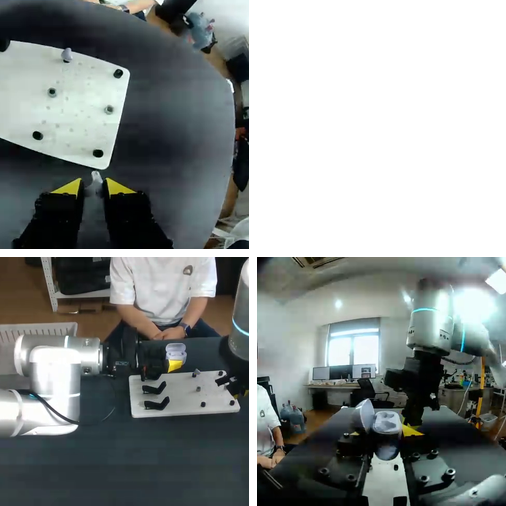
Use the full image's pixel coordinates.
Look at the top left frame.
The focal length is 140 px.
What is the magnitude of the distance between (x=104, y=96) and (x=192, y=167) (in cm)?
21.6

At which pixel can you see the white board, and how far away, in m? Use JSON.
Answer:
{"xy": [73, 116], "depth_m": 0.178}

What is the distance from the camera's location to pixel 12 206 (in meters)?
0.129

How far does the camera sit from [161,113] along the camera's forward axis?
0.787ft

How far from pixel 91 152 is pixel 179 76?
23.6 centimetres

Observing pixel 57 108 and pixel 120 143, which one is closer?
pixel 57 108

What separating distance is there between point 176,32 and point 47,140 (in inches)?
82.24

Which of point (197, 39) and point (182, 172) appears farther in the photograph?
point (197, 39)

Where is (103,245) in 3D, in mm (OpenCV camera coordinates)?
(-23, 196, 168)

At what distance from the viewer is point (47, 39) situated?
187mm

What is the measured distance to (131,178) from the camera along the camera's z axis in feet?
0.663

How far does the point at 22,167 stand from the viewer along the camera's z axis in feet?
0.481

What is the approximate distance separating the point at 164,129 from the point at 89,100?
0.431ft

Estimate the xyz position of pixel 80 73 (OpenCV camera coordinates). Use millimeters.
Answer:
(-62, -75, 191)

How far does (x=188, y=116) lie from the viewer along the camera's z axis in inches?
10.51

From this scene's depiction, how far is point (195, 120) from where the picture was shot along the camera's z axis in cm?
27.4

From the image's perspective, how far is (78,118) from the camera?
0.181m

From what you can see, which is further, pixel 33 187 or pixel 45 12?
pixel 45 12
